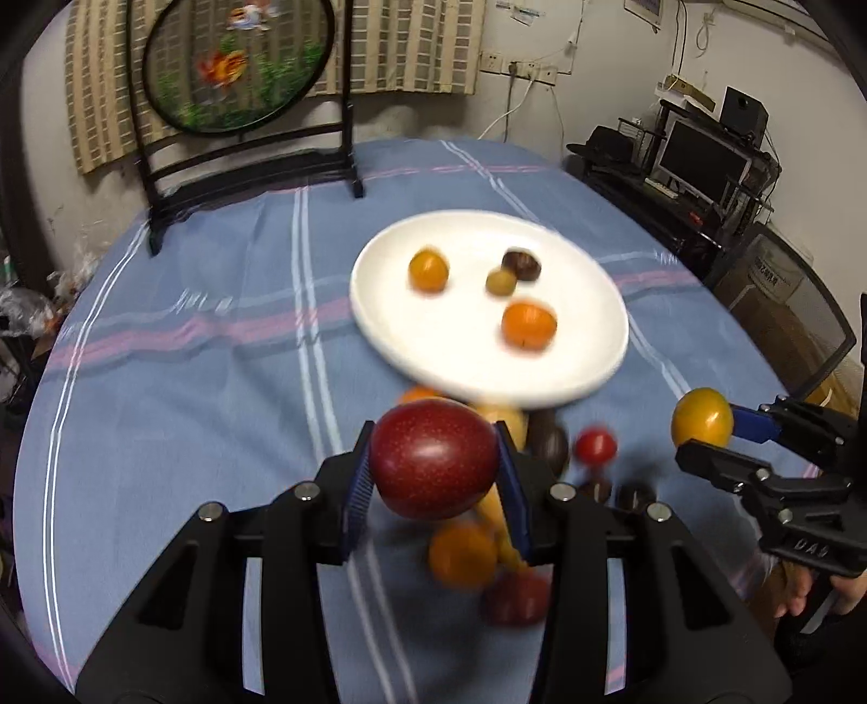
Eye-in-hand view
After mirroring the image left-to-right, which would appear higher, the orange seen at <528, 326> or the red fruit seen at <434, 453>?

the orange

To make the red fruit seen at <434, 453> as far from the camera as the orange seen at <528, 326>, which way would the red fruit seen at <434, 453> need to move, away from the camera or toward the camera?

away from the camera

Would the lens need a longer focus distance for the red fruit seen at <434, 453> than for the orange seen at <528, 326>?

no

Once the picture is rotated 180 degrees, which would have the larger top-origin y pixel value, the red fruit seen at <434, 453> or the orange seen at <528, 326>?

the orange

